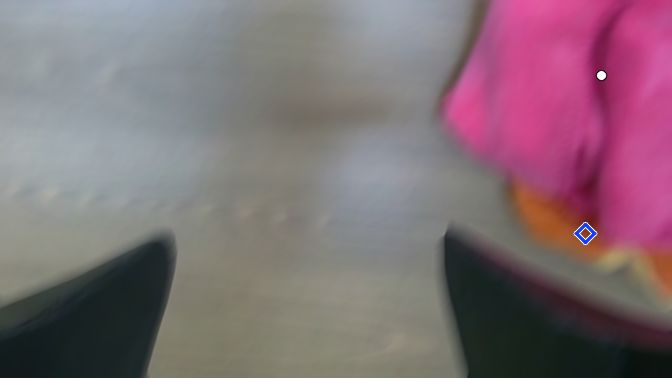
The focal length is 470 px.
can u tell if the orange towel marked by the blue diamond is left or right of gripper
Hmm, right.
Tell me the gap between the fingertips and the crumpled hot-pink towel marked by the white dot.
About 0.153 m straight-line.
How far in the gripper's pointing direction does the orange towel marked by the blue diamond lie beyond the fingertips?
0.049 m from the fingertips.
